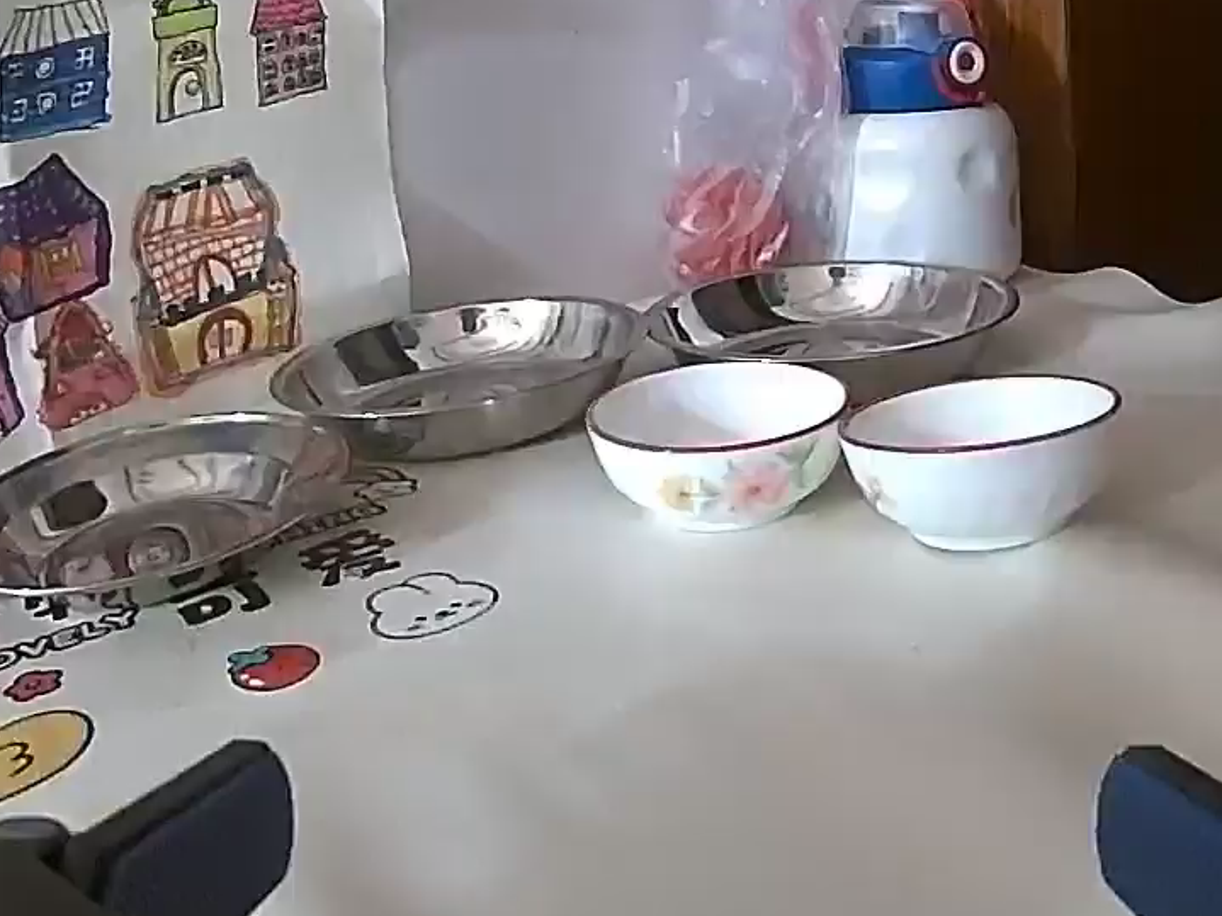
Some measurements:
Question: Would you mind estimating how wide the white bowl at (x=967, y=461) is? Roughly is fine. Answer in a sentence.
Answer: To fit around the white bowl at (x=967, y=461), the fingers should spread 75 millimetres.

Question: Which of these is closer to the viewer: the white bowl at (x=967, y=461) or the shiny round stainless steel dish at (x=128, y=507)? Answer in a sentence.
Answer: Of the shiny round stainless steel dish at (x=128, y=507) and the white bowl at (x=967, y=461), the one nearer the lens is the white bowl.

